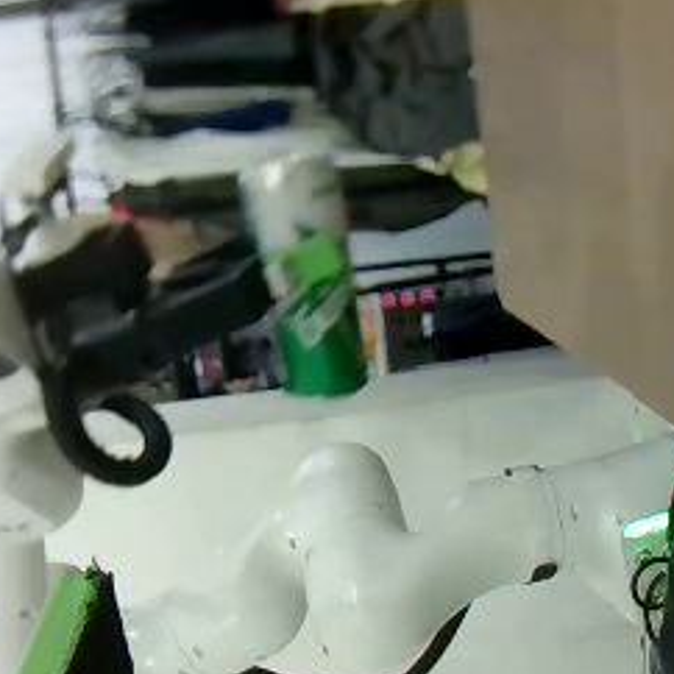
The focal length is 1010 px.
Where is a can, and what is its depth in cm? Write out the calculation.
Pixel: (296, 221)
Opposite edges: (284, 157), (332, 397)
Size in the image = sqrt((332 - 284)^2 + (397 - 157)^2) = 245 px
Actual size: about 13.2 cm
Distance from the camera = focal length * actual size / size in the image = 1010 * 13.2 / 245 = 54.4 cm
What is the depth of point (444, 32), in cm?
166.6
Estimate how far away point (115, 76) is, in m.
1.891
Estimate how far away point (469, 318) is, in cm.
267.0
